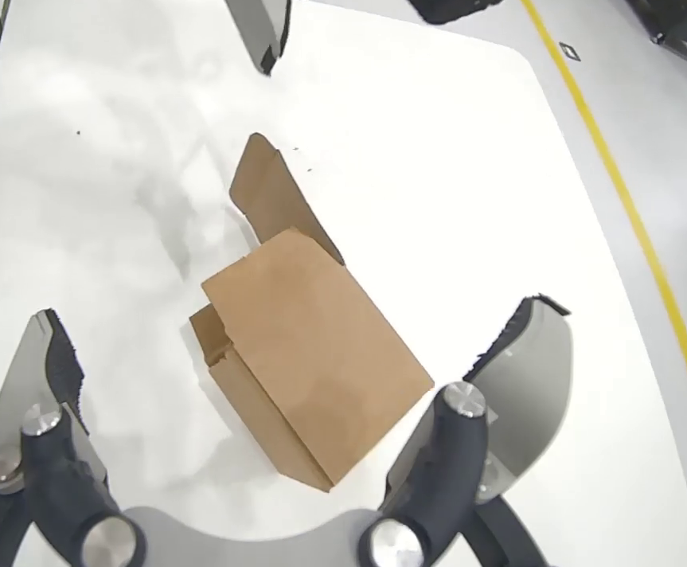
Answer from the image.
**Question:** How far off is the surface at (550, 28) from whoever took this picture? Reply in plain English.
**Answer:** I'd say 226.6 cm.

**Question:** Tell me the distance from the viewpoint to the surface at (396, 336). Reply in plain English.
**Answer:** 21.5 cm from the camera.

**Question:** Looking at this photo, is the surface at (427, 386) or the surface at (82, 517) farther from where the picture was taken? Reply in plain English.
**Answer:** The surface at (427, 386), it's more distant.

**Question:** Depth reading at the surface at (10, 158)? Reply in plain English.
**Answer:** It's about 22.6 cm away.

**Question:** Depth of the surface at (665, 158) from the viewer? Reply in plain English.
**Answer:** I'd estimate 224.4 cm.

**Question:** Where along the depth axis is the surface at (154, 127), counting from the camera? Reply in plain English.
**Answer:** I'd say 28.2 cm.

